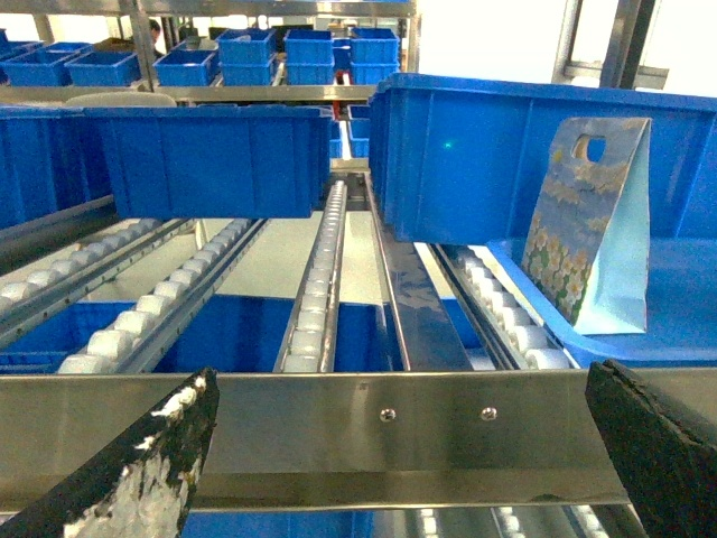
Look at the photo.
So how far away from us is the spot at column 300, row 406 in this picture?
24.3 centimetres

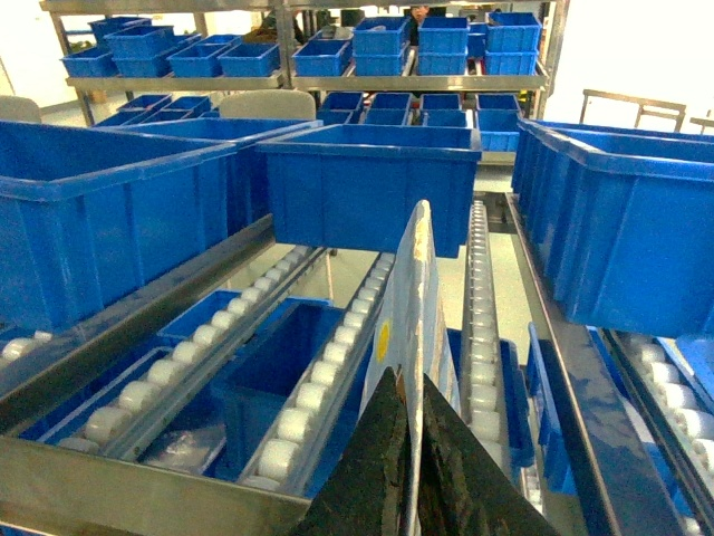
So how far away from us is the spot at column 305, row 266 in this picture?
73.4 centimetres

